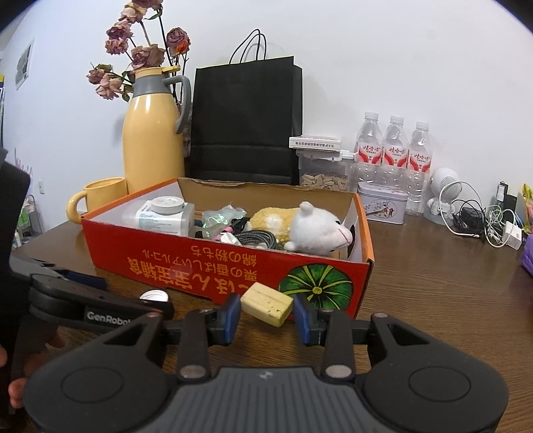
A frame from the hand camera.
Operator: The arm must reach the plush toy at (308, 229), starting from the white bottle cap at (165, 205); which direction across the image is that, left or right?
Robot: Right
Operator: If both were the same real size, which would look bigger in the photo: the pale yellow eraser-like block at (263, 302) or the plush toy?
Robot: The pale yellow eraser-like block
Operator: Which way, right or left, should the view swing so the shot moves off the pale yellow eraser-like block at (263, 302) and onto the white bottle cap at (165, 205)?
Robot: Left
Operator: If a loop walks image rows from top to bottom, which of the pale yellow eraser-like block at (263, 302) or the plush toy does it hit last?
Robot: The pale yellow eraser-like block
